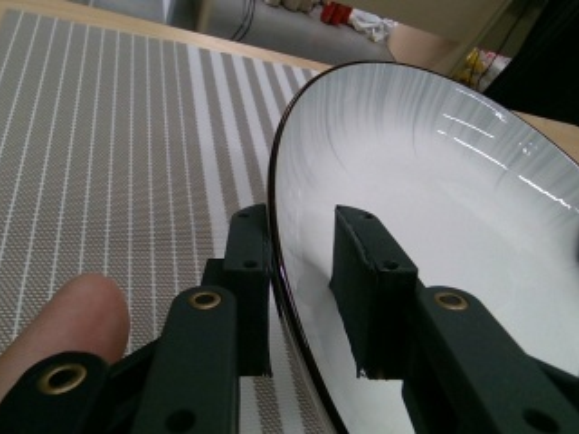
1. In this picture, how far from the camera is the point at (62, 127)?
About 25.8cm.
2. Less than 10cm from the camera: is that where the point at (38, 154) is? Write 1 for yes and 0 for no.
0
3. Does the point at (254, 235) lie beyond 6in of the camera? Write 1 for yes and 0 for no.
0
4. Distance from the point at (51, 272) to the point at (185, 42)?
About 26.8cm.
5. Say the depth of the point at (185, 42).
About 37.7cm.
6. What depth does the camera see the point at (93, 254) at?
About 21.4cm.
